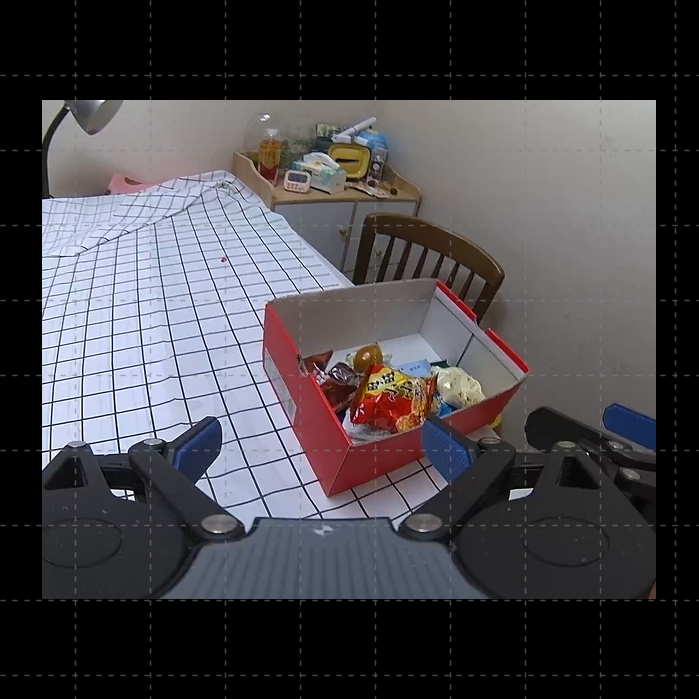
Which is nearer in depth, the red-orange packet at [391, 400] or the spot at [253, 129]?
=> the red-orange packet at [391, 400]
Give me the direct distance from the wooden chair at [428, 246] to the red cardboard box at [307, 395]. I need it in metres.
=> about 0.813 m
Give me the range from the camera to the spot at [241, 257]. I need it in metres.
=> about 0.682 m
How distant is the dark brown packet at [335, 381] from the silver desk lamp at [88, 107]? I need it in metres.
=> about 0.812 m
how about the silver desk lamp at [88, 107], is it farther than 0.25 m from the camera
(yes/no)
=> yes
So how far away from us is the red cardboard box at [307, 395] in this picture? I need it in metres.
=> about 0.344 m
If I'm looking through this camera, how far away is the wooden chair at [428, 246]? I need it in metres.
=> about 1.016 m
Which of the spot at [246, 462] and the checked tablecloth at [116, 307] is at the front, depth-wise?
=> the spot at [246, 462]
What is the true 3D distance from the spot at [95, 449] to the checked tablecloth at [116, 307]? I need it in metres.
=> about 0.281 m
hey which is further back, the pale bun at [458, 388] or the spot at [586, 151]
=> the spot at [586, 151]
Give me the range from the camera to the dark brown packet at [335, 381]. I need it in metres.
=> about 0.417 m
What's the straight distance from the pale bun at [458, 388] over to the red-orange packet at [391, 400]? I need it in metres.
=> about 0.110 m
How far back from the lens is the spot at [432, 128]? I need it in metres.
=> about 1.055 m
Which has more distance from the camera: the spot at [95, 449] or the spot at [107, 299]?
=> the spot at [107, 299]
